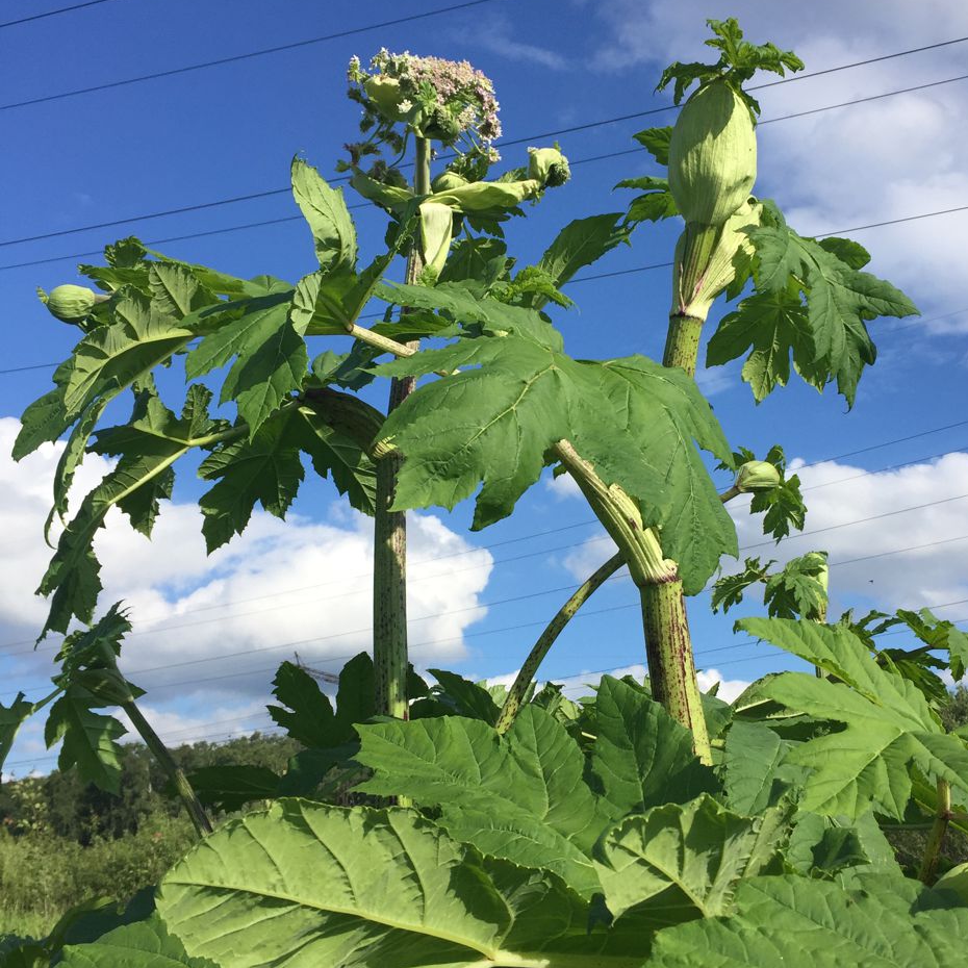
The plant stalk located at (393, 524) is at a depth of 1.960m.
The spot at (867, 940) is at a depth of 1.107m.
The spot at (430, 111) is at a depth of 2.435m.
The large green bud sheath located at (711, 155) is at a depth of 1.841m.
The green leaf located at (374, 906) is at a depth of 1.188m.
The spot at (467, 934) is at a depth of 1.203m.
